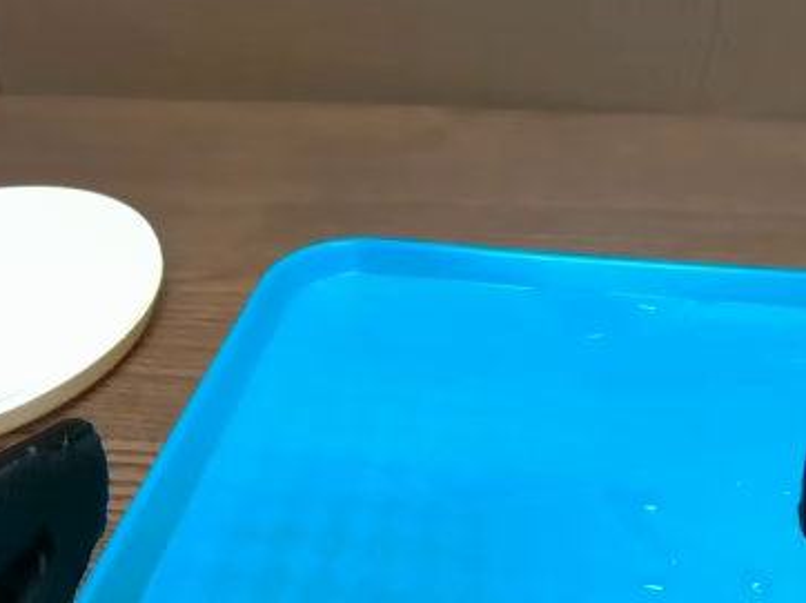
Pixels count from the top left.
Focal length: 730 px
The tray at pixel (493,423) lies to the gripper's right.
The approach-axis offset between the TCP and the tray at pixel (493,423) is 16.7 centimetres.
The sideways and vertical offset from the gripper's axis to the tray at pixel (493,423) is 1.7 centimetres right and 15.0 centimetres down.
